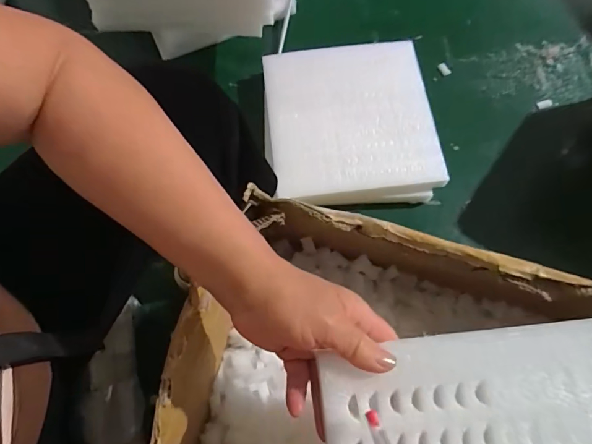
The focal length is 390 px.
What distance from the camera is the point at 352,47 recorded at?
2.806 ft

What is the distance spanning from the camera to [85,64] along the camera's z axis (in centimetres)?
27.0

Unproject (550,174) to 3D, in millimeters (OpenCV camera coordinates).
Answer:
(594, -112, 928)

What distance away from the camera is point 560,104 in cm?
87.9

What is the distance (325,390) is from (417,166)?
576 mm

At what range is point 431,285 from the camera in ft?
1.81

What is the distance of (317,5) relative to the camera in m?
1.04

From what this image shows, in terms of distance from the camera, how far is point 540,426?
0.897ft

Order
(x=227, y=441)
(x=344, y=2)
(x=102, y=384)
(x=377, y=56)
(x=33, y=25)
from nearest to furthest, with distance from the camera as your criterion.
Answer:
(x=33, y=25) → (x=227, y=441) → (x=102, y=384) → (x=377, y=56) → (x=344, y=2)

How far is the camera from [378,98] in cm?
81.9

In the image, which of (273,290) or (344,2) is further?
(344,2)

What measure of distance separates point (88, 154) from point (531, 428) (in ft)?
1.17

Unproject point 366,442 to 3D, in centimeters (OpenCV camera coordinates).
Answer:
(4.8, 15.1, 26.9)

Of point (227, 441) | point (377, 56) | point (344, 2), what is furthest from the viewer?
point (344, 2)

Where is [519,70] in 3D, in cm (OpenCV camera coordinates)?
(51.2, -34.9, 90.9)

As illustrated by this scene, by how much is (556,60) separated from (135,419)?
112.2cm

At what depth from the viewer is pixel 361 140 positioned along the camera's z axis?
787mm

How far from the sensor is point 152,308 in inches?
28.76

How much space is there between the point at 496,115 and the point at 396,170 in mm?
305

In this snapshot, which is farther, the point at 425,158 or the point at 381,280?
the point at 425,158

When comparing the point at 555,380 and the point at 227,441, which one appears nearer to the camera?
the point at 555,380

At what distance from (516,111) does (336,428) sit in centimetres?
85.1

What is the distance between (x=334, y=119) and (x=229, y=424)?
0.60 metres
